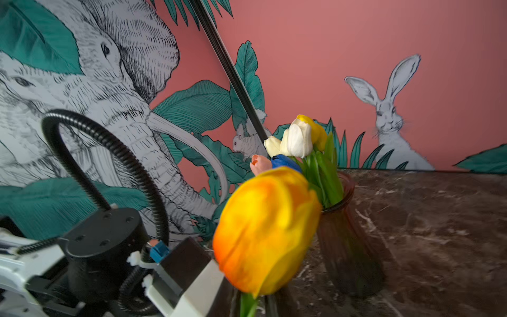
Looking at the gripper, is the ribbed black hose near (55,117) off to its left or its right?
(A) right (B) left
-> (B)
Relative to the hand, does the blue tulip near (282,159) fall on the left or right?
(A) right (B) left
-> (A)
Straight-line distance, gripper fingertips to the bloom near (261,164)?
(A) 28.9 centimeters (B) 16.2 centimeters (C) 51.5 centimeters (D) 9.1 centimeters
-> (B)
Which way, up or down in the wrist camera picture, should the jaws move so they point straight at the ribbed black hose near (55,117)?
(A) up (B) down
-> (A)
